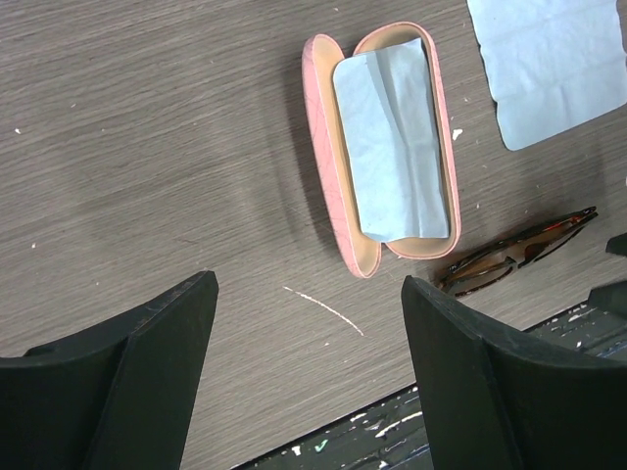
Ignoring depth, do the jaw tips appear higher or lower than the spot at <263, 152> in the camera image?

Lower

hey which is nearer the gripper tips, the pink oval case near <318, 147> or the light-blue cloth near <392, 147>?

The pink oval case

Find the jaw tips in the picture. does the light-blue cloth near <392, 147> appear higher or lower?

Higher

